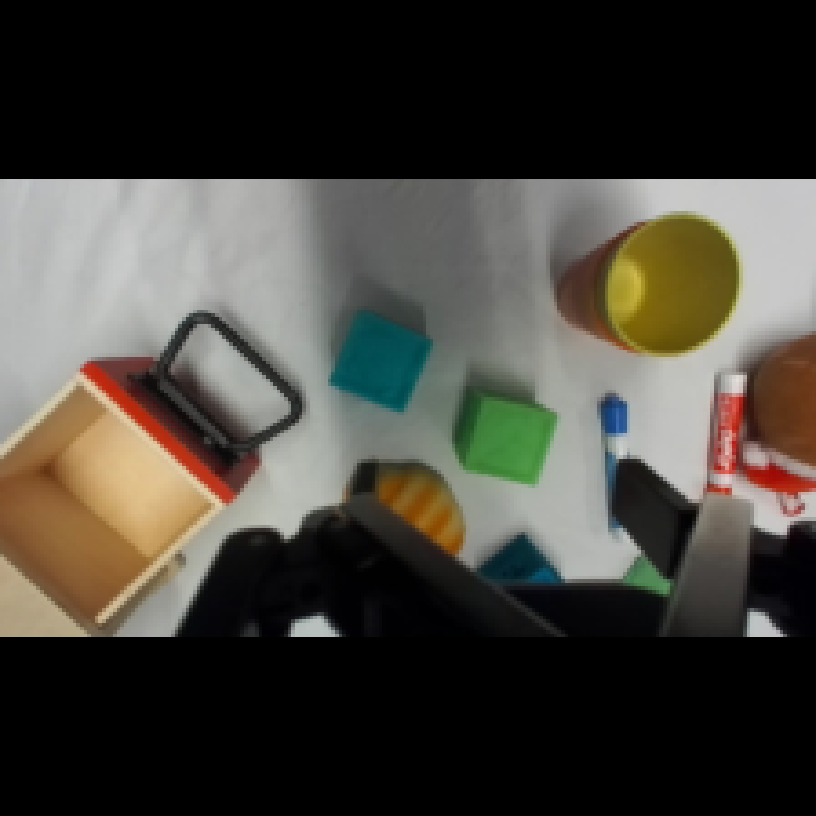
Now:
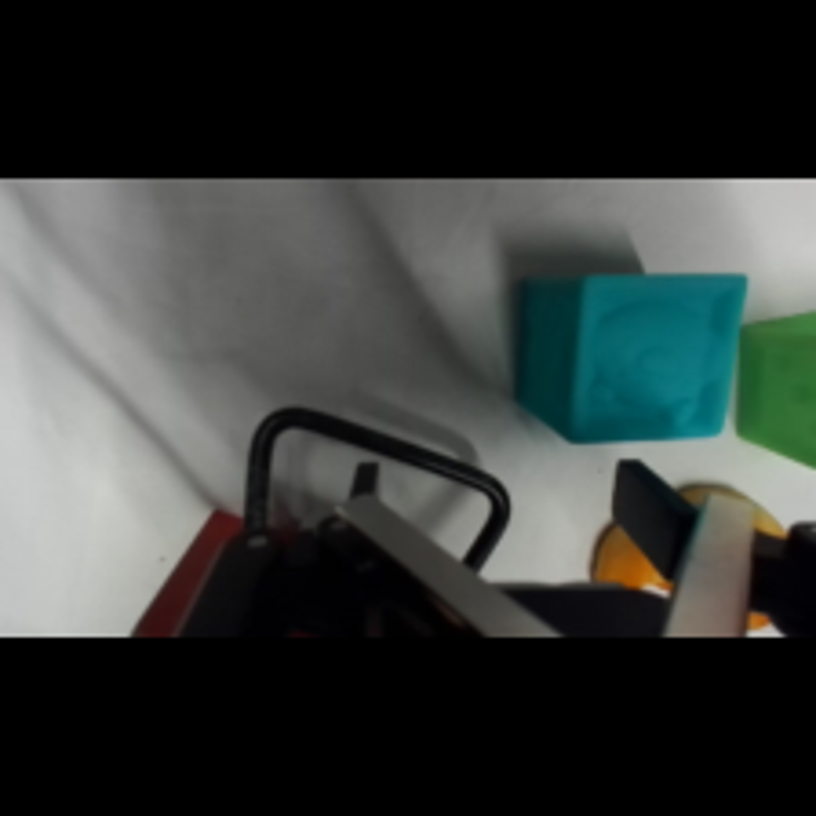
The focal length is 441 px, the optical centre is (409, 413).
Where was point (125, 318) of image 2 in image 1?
[151, 238]
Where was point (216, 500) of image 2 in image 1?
[152, 351]
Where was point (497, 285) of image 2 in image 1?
[346, 306]
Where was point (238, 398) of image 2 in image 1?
[189, 303]
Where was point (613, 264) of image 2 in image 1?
[410, 322]
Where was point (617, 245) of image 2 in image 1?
[415, 314]
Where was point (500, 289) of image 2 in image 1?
[347, 309]
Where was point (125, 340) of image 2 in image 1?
[146, 248]
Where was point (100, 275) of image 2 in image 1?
[149, 213]
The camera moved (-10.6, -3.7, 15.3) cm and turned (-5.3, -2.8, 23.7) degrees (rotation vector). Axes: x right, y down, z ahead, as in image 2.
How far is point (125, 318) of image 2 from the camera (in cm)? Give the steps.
In image 1: (151, 238)
Lens distortion: small
Corrected for the turn = (151, 238) rotated by (5.3, 2.8, -23.7) degrees = (116, 313)
Shift in x = 116 − 125 = -9 px, too small to triangulate
Depth by eye ≈ 17.2 cm
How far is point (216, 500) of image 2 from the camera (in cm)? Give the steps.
In image 1: (152, 351)
Lens distortion: small
Corrected for the turn = (152, 351) rotated by (5.3, 2.8, -23.7) degrees = (167, 415)
Shift in y = 415 − 500 = -85 px
Pixels from centre = 415 − 413 = 2 px
Depth = (focal length × move down − pixels from centre × move ahead) / shift = (441 × (-3.7) − 2 × 15.3) / (-85) = (-1631.7 − 30.6) / (-85) = -1662.3 / (-85) = 19.6 cm
